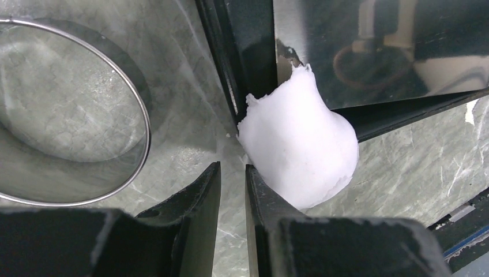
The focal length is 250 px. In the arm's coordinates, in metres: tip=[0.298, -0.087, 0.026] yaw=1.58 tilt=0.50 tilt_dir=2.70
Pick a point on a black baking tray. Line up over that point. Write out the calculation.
Black baking tray: at (236, 19)
Where the gripper would land: (228, 153)
Offset right in the image ≈ 0.005 m
Offset up in the image ≈ 0.081 m
Image right, in the arm's axes = (cos(yaw), sin(yaw)) = (cos(1.58), sin(1.58)) = (-0.009, 1.000)
Image up, in the arm's axes = (-sin(yaw), cos(yaw)) = (-1.000, -0.009)
Move = offset right × image right + offset up × image up = 0.005 × (-0.009, 1.000) + 0.081 × (-1.000, -0.009) = (-0.081, 0.004) m
Target = tip + move = (0.298, -0.087) + (-0.081, 0.004) = (0.217, -0.083) m
Length of the move = √((-0.081)² + 0.004²) = 0.081 m
Lined up before moving (within 0.02 m)? 0.081 ≥ 0.02, so no
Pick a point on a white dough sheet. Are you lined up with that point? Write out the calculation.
White dough sheet: at (297, 138)
Where the gripper would land: (228, 153)
Offset right in the image ≈ 0.031 m
Offset up in the image ≈ 0.026 m
Image right, in the arm's axes = (cos(yaw), sin(yaw)) = (cos(1.58), sin(1.58)) = (-0.009, 1.000)
Image up, in the arm's axes = (-sin(yaw), cos(yaw)) = (-1.000, -0.009)
Move = offset right × image right + offset up × image up = 0.031 × (-0.009, 1.000) + 0.026 × (-1.000, -0.009) = (-0.026, 0.031) m
Target = tip + move = (0.298, -0.087) + (-0.026, 0.031) = (0.272, -0.056) m
Length of the move = √((-0.026)² + 0.031²) = 0.040 m
Lined up (within 0.02 m)? 0.040 ≥ 0.02, so no
